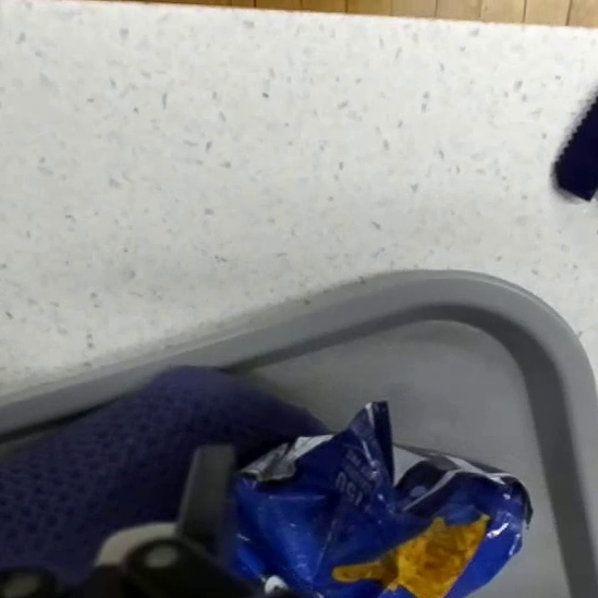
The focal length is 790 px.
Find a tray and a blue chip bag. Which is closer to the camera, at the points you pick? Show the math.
Tray: pixel (446, 344), depth ~ 28.3 cm
Blue chip bag: pixel (382, 524), depth ~ 22.8 cm
Depths: 22.8 < 28.3
Closer: blue chip bag
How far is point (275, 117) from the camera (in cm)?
25.6
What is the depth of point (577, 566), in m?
0.313
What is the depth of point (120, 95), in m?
0.252
